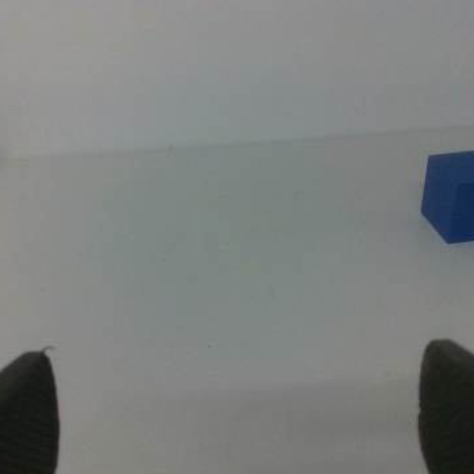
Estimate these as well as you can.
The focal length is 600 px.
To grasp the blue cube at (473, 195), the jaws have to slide right.
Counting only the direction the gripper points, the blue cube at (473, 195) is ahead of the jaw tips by 11.7in.
